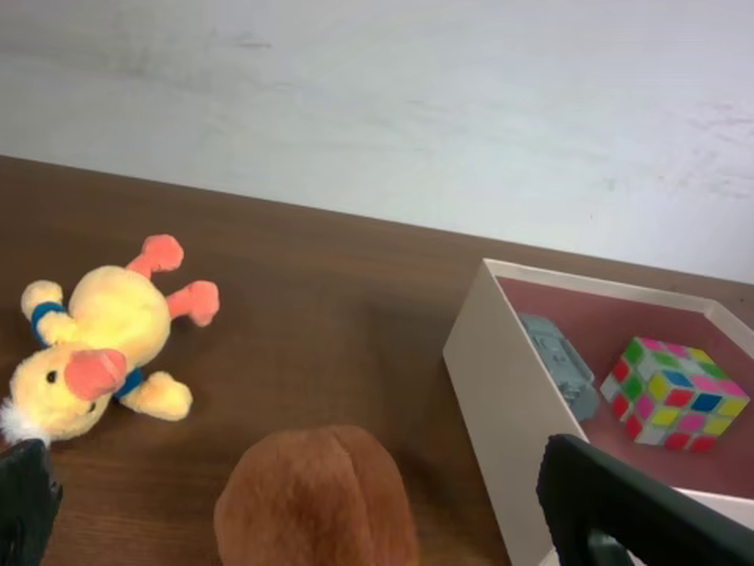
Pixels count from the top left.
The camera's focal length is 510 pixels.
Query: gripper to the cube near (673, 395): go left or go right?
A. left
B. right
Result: B. right
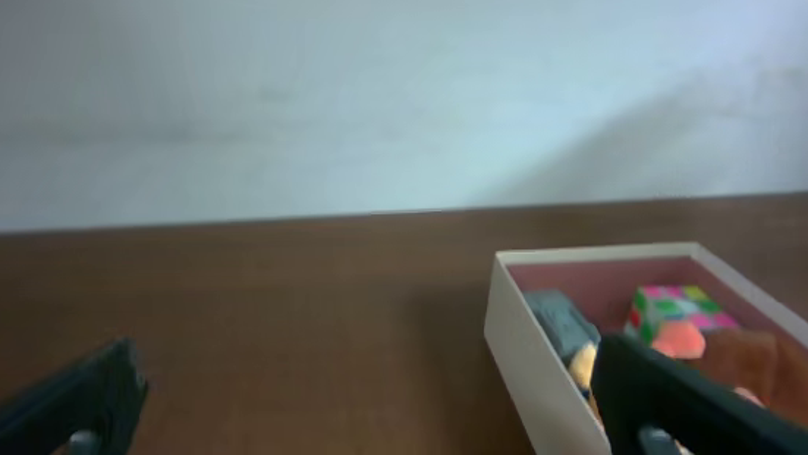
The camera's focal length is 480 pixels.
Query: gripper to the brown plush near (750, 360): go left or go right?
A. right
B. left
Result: A. right
